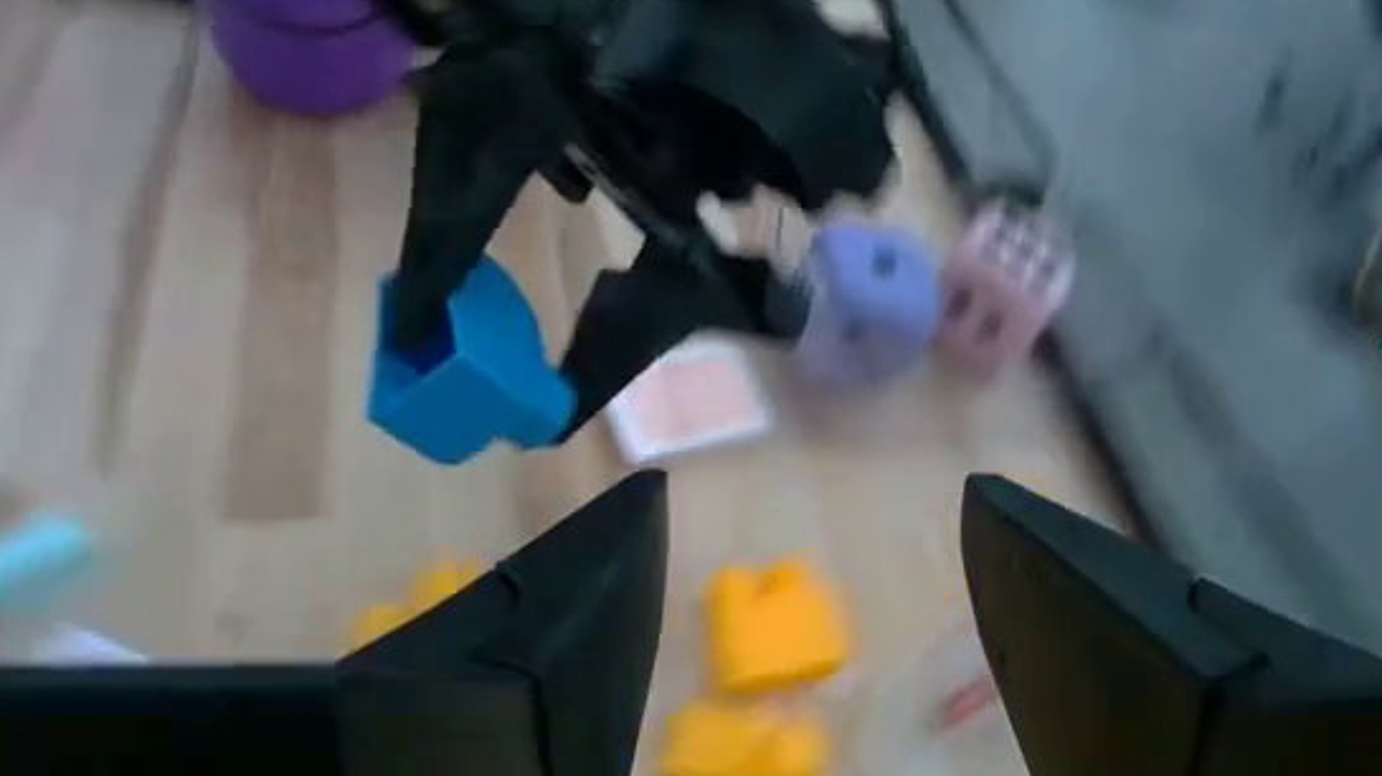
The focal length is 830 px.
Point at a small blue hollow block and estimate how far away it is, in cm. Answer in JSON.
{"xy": [467, 394], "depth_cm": 21.5}
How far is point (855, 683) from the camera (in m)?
0.433
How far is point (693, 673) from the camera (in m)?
0.410
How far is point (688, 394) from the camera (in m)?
0.486
